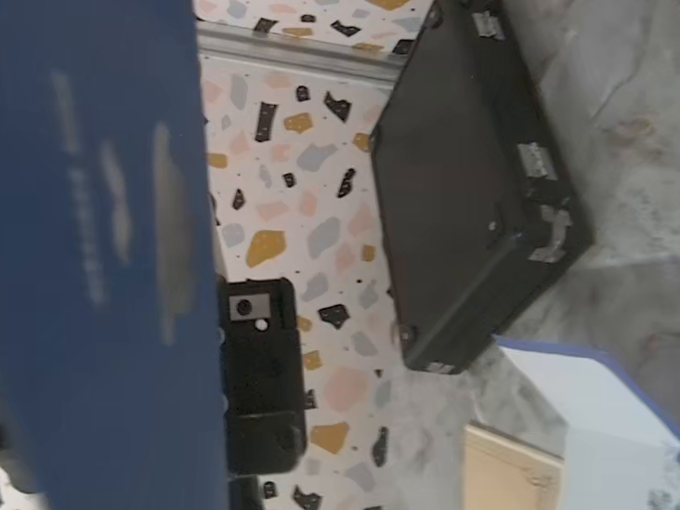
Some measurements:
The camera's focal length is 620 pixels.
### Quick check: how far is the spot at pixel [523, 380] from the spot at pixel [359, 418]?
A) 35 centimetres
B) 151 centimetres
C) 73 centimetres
A) 35 centimetres

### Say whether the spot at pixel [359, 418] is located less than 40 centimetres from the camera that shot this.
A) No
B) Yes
A) No

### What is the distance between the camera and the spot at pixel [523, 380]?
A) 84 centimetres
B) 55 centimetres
B) 55 centimetres

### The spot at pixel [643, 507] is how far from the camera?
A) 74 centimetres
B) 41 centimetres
B) 41 centimetres

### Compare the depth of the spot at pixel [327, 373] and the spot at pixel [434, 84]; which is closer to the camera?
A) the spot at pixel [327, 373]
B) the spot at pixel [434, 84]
B) the spot at pixel [434, 84]

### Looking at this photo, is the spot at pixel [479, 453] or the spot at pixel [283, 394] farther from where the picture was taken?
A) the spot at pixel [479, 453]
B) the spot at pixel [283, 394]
A) the spot at pixel [479, 453]

